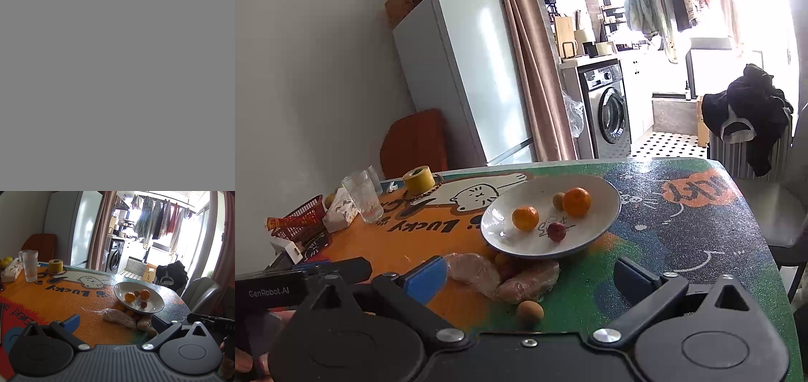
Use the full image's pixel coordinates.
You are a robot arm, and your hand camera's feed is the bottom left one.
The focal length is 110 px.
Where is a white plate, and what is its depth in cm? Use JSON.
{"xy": [155, 300], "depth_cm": 42.9}
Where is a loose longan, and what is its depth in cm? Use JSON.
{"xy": [152, 332], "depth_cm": 27.8}
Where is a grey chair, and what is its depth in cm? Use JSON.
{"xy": [201, 292], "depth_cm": 88.1}
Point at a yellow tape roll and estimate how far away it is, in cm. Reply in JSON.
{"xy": [56, 265], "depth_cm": 48.1}
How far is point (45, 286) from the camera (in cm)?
37.3
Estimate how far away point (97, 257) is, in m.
1.315
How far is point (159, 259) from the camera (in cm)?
265.8
